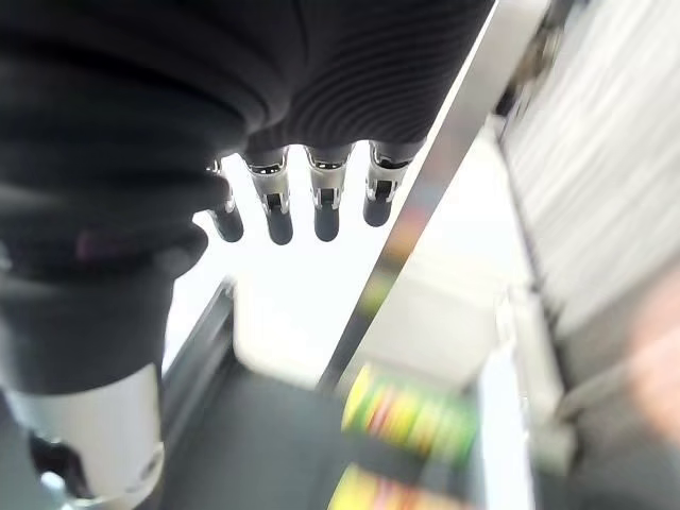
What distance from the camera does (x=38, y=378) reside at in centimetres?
5.3

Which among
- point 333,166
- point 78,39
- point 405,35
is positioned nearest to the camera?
point 78,39

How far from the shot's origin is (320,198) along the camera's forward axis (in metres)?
0.160

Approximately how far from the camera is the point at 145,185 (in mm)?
48

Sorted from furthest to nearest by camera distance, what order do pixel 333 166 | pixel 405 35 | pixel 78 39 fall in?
pixel 333 166 → pixel 405 35 → pixel 78 39

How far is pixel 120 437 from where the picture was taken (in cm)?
6.1

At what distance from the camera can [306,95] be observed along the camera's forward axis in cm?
6.7

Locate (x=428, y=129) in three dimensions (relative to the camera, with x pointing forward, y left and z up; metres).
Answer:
(0.084, -0.026, 0.036)

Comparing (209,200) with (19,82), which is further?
(209,200)

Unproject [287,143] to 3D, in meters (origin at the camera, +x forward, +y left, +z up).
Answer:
(0.087, 0.010, 0.033)

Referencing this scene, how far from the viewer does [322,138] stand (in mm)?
80

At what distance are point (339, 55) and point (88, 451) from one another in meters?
0.082

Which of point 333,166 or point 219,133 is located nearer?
point 219,133

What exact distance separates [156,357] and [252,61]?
2.09 inches

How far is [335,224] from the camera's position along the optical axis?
186 millimetres

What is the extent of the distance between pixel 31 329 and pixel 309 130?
6.4 centimetres

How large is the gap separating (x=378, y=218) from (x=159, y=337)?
12.9 centimetres

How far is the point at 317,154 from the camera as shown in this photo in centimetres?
12.5

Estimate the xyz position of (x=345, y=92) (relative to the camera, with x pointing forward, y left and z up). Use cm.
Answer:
(6.8, -0.4, 3.6)

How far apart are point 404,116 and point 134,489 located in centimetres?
9.6

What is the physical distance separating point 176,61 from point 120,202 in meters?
0.020

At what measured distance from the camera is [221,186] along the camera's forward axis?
0.063 metres

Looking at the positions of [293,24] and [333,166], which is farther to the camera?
[333,166]
